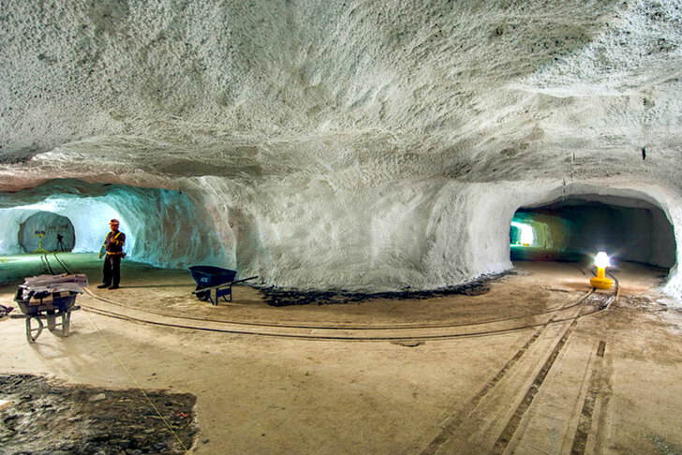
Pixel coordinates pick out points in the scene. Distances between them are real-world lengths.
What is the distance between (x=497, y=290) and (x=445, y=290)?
3.95ft

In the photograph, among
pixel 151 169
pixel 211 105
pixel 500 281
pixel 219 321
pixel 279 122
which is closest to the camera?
pixel 211 105

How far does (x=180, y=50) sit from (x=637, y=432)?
4344 mm

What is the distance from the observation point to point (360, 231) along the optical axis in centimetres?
845

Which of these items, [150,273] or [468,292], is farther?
[150,273]

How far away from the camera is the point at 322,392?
10.8 feet

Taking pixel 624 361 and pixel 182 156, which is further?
pixel 182 156

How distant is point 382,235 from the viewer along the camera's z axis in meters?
8.55

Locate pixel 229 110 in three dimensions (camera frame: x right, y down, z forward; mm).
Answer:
(-1194, -1251, 4127)

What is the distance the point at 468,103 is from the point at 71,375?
507 cm

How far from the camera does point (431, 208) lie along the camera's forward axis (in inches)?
354

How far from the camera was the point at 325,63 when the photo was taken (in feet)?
11.3

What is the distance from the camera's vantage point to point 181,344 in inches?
179

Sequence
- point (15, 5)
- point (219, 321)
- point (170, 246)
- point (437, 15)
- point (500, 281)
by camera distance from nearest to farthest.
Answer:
point (15, 5), point (437, 15), point (219, 321), point (500, 281), point (170, 246)

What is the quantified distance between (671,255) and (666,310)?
905 centimetres

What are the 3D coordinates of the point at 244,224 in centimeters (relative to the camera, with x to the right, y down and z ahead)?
(-249, -8, 978)

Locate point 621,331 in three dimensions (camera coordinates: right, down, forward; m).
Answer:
(3.82, 1.43, 5.23)

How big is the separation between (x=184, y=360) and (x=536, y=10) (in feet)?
14.4

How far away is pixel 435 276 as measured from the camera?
8775 millimetres

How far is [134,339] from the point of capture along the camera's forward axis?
188 inches

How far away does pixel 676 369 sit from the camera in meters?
3.89

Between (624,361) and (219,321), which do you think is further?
(219,321)

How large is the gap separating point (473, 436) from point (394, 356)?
5.26ft
